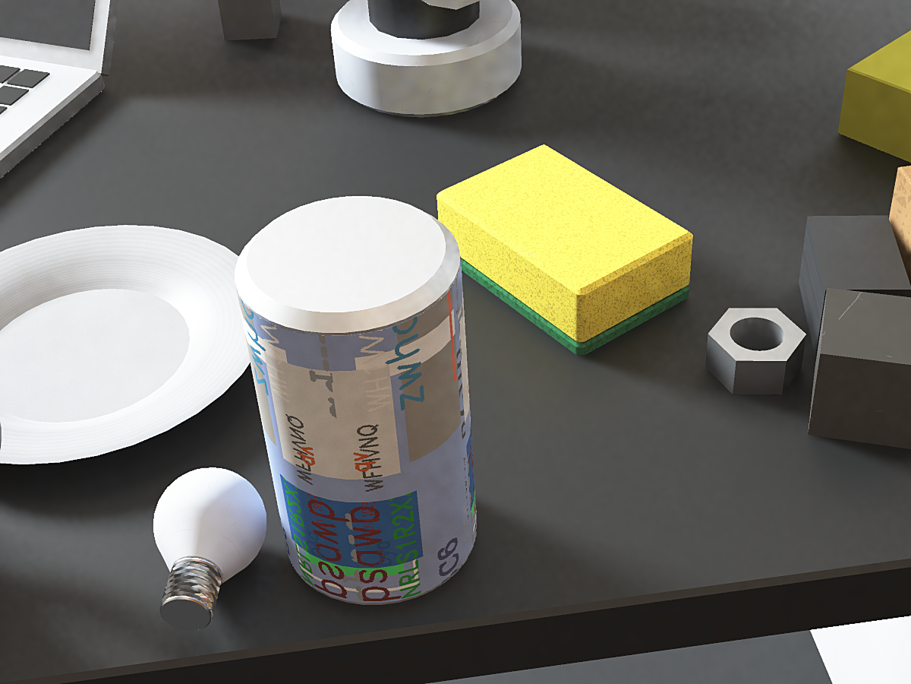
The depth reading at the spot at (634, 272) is 0.536 m.
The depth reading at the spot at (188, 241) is 0.596 m.
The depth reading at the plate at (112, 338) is 0.561 m.
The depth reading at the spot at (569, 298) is 0.529 m.
